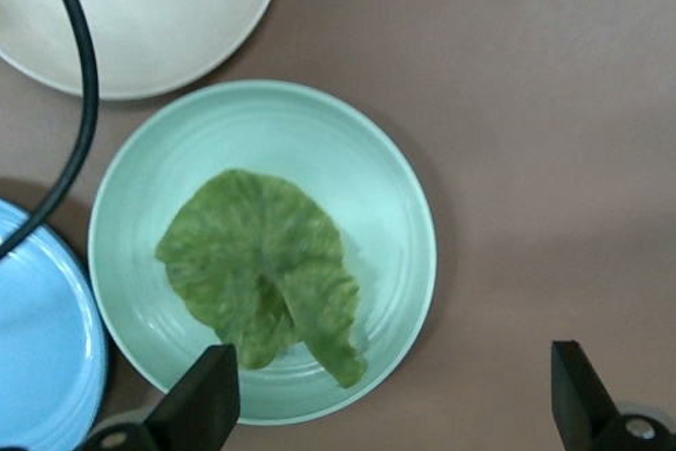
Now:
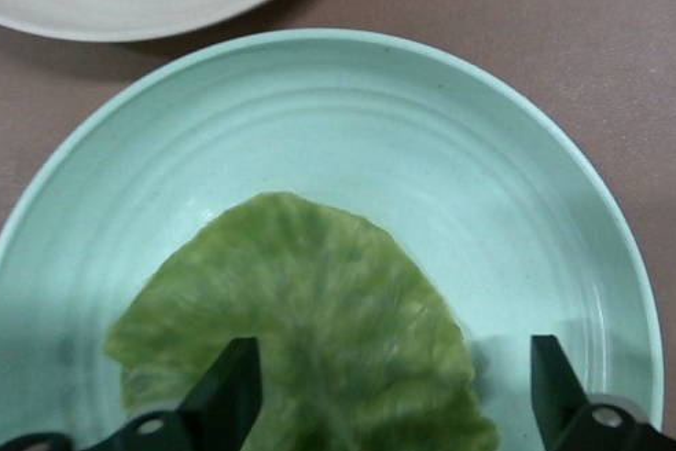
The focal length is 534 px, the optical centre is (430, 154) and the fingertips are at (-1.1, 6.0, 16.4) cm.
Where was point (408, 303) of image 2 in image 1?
[311, 221]
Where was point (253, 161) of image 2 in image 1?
[220, 150]
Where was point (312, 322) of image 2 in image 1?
[261, 234]
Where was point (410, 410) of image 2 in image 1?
[312, 273]
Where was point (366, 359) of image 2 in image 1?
[290, 250]
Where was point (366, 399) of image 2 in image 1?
[289, 269]
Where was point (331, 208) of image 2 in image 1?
[263, 175]
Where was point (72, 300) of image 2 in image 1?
[134, 233]
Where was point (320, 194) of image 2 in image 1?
[258, 165]
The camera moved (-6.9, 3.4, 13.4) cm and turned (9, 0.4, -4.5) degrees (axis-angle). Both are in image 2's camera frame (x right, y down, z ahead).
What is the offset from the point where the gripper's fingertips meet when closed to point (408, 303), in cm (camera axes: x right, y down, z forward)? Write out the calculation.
In image 1: (311, 221)
Lens distortion: small
Corrected for the turn = (311, 221) rotated by (-9, -0.4, 4.5) degrees = (295, 299)
Shift in x = 295 - 408 = -113 px
Pixels from centre = 295 - 430 = -135 px
Depth = (focal length · move right - pixels from centre · move ahead) / shift = (534 · (-6.9) - (-135) · 13.4) / (-113) = (-3684.6 - (-1809)) / (-113) = -1875.6 / (-113) = 16.6 cm
Right of the camera = (x - centre x) · depth / focal length = (408 - 430) · 16.6 / 534 = -0.7 cm
Down from the camera = (y - centre y) · depth / focal length = (303 - 154) · 16.6 / 534 = 4.6 cm
Offset = (right, down, depth) - fingertips = (-0.7, 4.6, 16.6) - (-1.1, 6.0, 16.4) = (0.4, -1.4, 0.2) cm
Between the fingers? maybe
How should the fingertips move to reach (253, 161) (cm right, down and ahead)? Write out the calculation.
In image 1: (220, 150)
Lens distortion: small
Corrected for the turn = (220, 150) rotated by (-9, -0.4, 4.5) degrees = (211, 218)
Shift in y = 218 - 161 = 57 px
Pixels from centre = 218 - 154 = 64 px
Depth = (focal length · move down - pixels from centre · move ahead) / shift = (534 · 3.4 - 64 · 13.4) / 57 = (1815.6 - 857.6) / 57 = 958 / 57 = 16.8 cm
Right of the camera = (x - centre x) · depth / focal length = (253 - 430) · 16.8 / 534 = -5.6 cm
Down from the camera = (y - centre y) · depth / focal length = (161 - 154) · 16.8 / 534 = 0.2 cm
Offset = (right, down, depth) - fingertips = (-5.6, 0.2, 16.8) - (-1.1, 6.0, 16.4) = (-4.5, -5.8, 0.4) cm
Between the fingers? no
